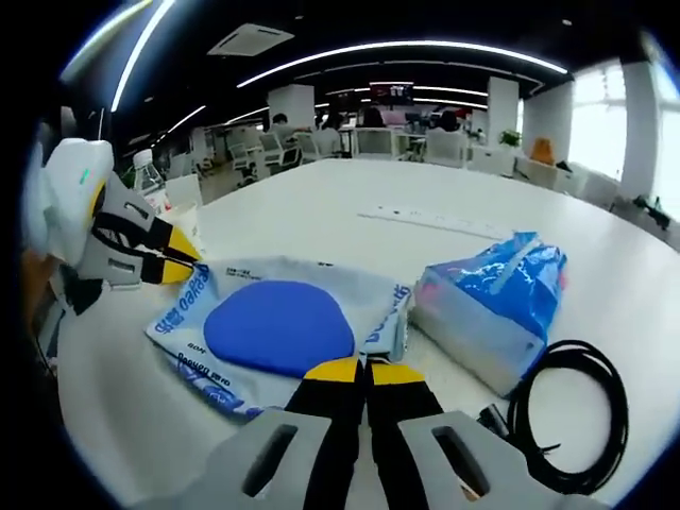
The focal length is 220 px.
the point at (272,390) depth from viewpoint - 0.109 meters.
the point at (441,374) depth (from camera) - 0.132 meters.
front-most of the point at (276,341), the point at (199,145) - The point at (276,341).
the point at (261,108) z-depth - 4.244 meters.
